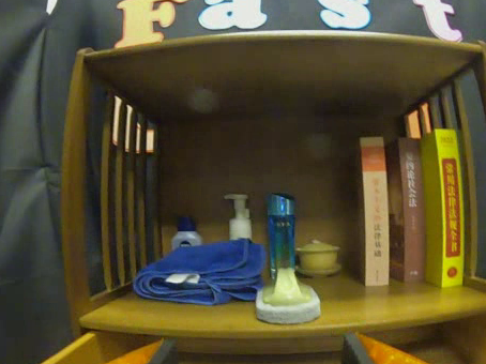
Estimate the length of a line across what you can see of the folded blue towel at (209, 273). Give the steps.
True span ≈ 20.6 cm
Opposite edges: (132, 282), (262, 267)
Span in the image = √((262 - 132)² + (282 - 267)²) = 131 px
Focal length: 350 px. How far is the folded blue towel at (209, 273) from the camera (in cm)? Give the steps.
Depth = focal length × true span / span in the image = 350 × 20.6 / 131 = 55.0 cm
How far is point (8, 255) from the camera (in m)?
0.90
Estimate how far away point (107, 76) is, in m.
0.49
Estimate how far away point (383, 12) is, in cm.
120.0
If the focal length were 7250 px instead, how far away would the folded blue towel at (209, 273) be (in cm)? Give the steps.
Depth = focal length × true span / span in the image = 7250 × 20.6 / 131 = 1140.1 cm
